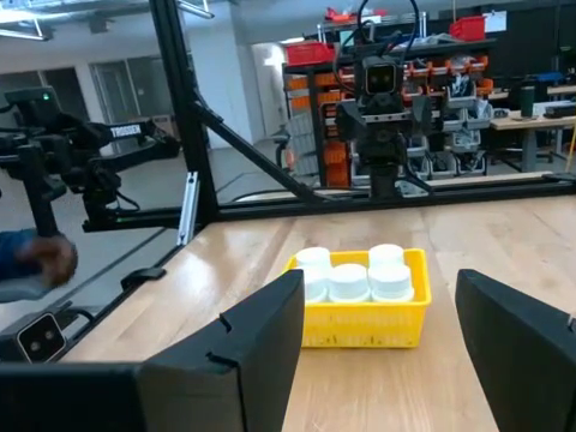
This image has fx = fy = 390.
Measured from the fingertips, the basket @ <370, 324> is 24.8 centimeters away.
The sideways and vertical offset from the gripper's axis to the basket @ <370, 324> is 1.4 centimeters to the right and 15.5 centimeters down.
